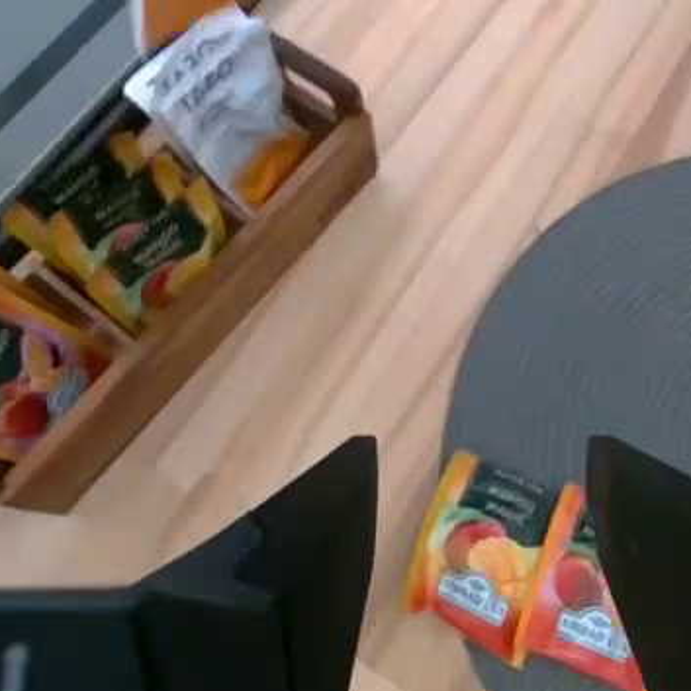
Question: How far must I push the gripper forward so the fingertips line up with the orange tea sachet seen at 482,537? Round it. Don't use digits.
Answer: Six inches.

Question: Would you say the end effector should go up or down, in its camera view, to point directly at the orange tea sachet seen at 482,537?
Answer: Down.

